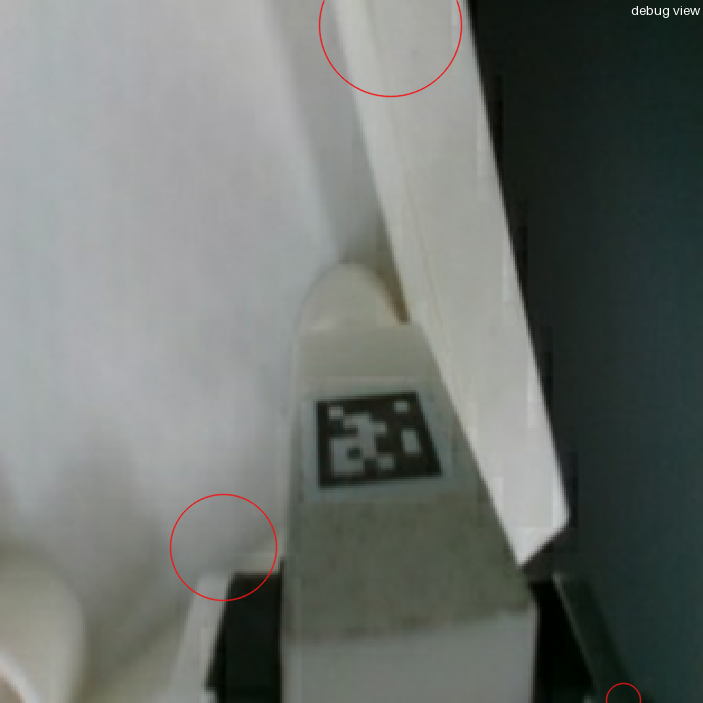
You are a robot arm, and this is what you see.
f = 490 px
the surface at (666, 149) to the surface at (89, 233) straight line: 18 cm.
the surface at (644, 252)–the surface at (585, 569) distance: 7 cm.
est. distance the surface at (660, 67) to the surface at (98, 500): 19 cm.
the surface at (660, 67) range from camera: 15 cm.
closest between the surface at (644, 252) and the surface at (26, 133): The surface at (26, 133).
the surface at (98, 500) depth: 16 cm.
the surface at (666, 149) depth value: 16 cm.
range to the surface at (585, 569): 18 cm.
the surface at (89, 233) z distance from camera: 14 cm.
